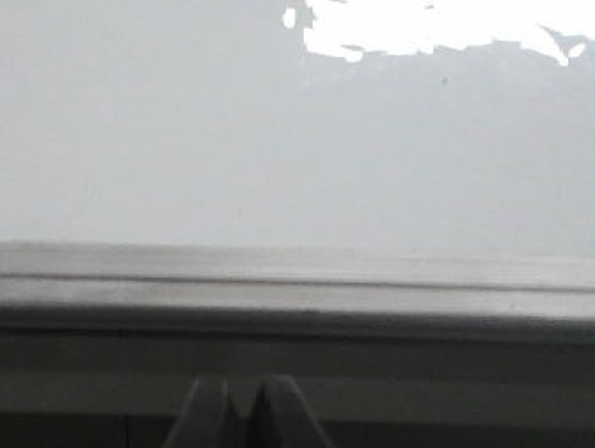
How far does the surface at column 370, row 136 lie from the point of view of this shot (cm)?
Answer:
26.2
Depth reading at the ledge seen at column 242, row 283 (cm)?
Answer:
24.7
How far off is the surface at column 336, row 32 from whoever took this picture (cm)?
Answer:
26.8
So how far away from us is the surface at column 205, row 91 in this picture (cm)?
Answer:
26.3
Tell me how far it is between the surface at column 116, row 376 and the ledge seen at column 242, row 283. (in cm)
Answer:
5.0
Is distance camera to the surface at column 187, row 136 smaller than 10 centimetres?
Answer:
no
